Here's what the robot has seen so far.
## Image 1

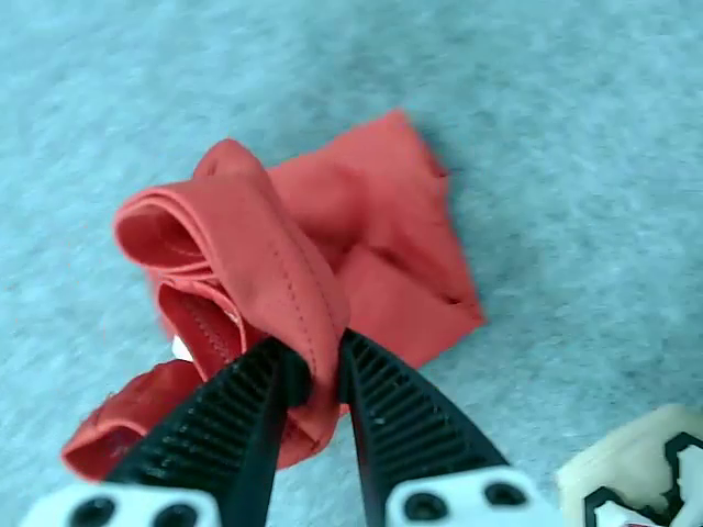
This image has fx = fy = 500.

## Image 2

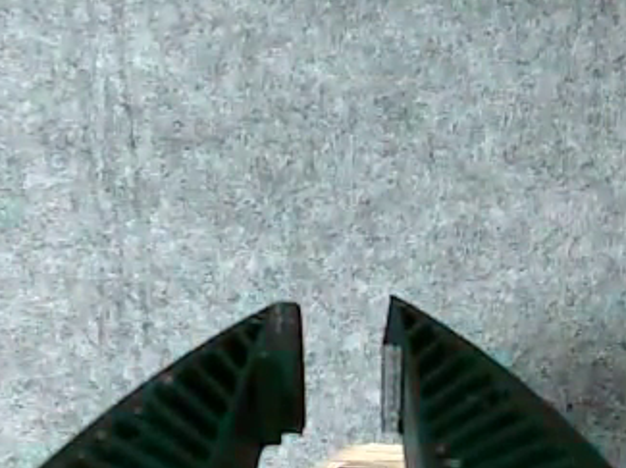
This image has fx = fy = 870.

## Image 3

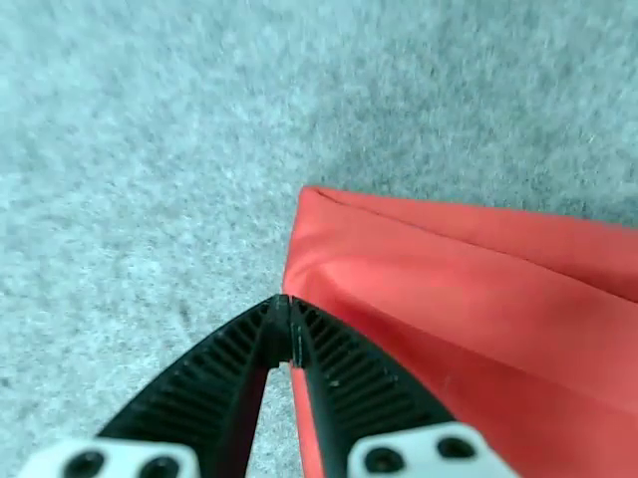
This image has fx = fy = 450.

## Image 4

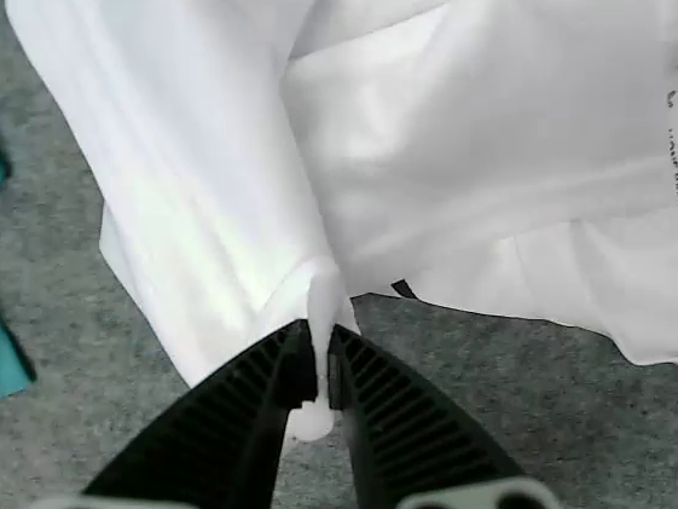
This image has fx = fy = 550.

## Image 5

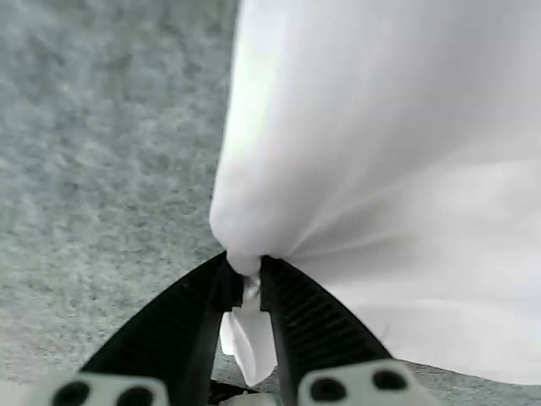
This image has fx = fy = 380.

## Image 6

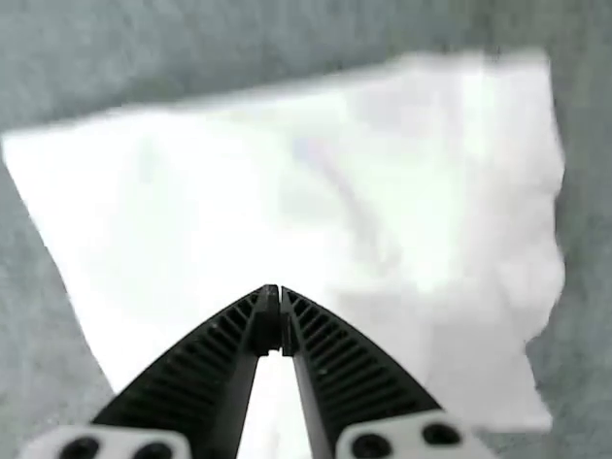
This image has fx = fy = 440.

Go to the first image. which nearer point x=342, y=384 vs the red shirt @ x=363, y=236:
point x=342, y=384
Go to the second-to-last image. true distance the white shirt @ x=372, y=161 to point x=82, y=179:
0.07 meters
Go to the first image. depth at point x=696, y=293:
0.28 meters
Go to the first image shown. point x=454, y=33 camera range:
0.28 meters
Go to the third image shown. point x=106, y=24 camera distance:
0.15 meters
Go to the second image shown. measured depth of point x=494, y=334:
0.25 meters
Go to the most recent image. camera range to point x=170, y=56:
0.15 meters
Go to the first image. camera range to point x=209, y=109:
0.28 meters
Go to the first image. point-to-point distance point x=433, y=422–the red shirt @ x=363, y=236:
0.18 meters
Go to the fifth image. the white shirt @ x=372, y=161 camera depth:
0.08 meters
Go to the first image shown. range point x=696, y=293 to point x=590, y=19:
0.16 meters
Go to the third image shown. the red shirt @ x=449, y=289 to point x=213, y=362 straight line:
0.08 meters
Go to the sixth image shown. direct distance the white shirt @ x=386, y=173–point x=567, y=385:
0.13 meters
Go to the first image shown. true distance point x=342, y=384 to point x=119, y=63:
0.25 meters
